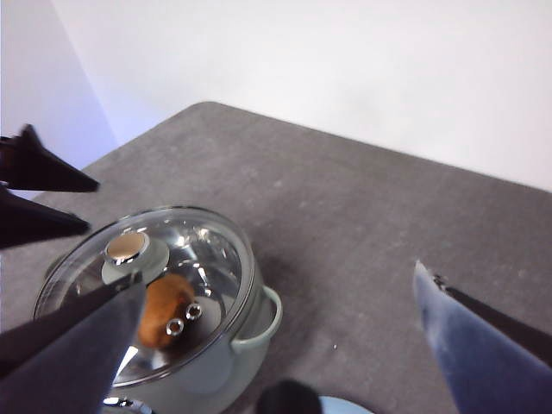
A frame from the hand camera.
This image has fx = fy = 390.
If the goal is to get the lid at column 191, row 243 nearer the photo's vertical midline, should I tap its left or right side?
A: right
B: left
B

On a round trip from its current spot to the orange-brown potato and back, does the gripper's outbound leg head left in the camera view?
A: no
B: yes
B

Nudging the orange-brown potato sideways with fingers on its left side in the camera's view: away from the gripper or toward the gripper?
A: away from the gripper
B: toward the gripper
B

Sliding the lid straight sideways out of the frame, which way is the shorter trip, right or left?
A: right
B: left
B

